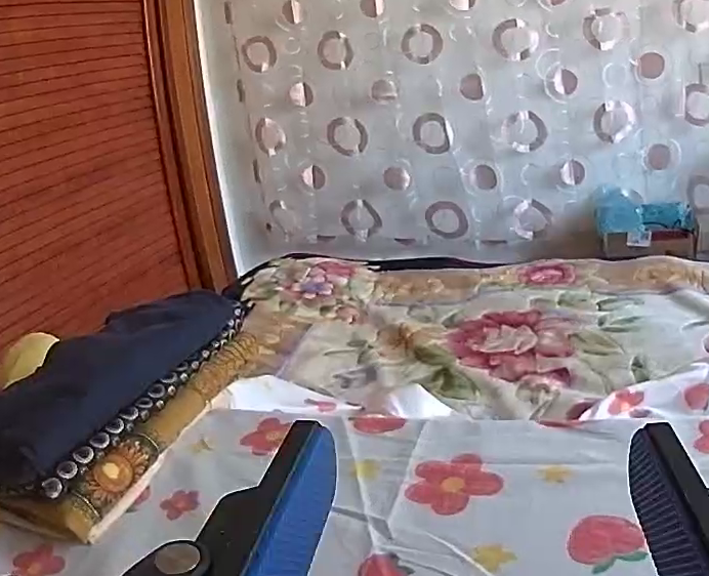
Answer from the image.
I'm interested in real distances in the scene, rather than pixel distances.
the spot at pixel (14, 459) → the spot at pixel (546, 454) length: 0.39 m
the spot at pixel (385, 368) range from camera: 1.13 m
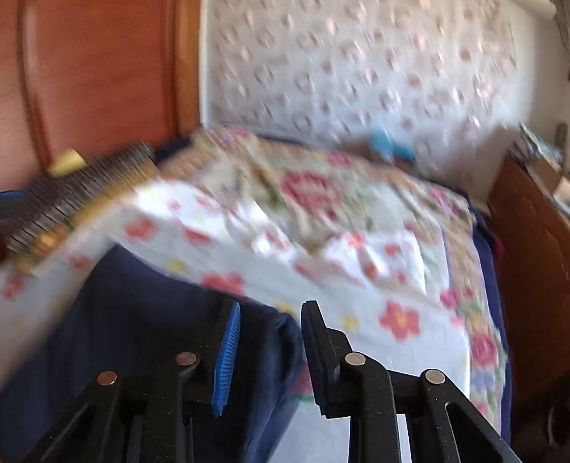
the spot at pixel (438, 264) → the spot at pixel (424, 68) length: 1.34 m
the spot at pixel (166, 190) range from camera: 0.49 m
